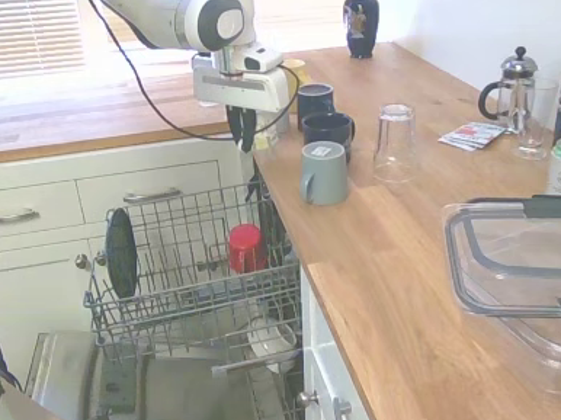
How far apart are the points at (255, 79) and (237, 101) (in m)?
0.067
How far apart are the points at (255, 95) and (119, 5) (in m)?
0.286
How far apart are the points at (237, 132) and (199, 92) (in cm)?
10.8
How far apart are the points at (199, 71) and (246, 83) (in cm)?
10.6
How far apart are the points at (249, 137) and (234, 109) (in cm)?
6.1
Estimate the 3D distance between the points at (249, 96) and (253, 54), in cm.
8.4
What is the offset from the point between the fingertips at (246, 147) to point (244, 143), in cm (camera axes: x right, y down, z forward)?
-0.2, -0.9, -1.9
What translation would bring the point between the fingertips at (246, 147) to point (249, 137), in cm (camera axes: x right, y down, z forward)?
0.7, -2.0, -2.4
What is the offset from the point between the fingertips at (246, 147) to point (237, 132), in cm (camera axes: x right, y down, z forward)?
-1.6, -2.9, -2.0
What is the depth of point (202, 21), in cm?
89.4
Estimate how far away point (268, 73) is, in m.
1.002
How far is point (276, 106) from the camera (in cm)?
102.1
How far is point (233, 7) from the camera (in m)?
0.929
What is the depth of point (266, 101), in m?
1.029
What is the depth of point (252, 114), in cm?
108.5
